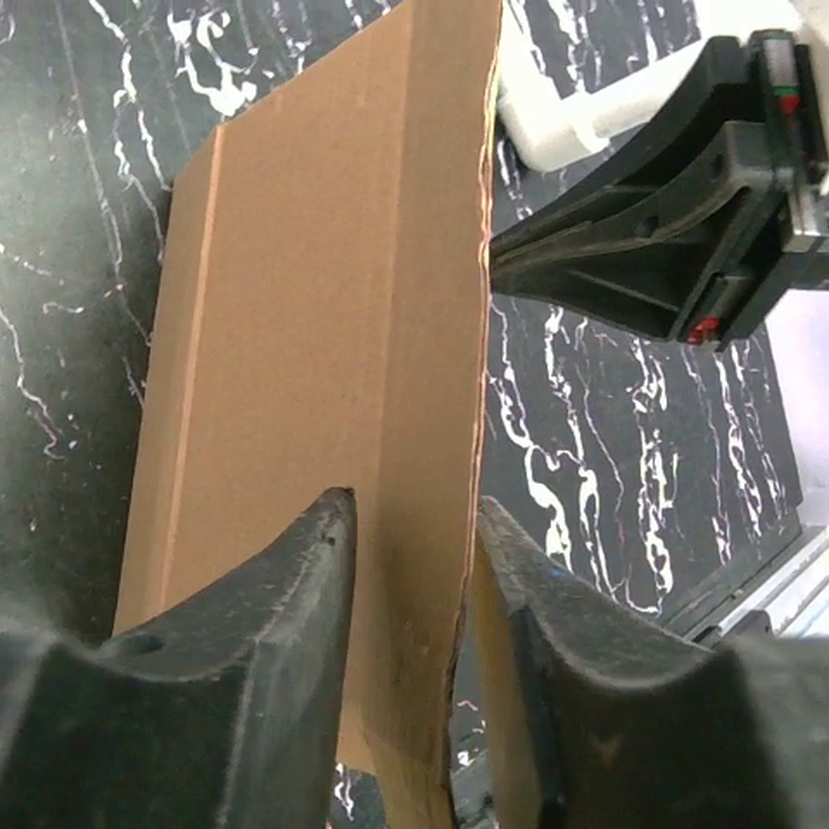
From the wrist camera view, how far is the paper box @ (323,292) from the fingertips?
[A] 5.9 centimeters [B] 3.0 centimeters [C] 22.5 centimeters [D] 11.6 centimeters
Answer: [A]
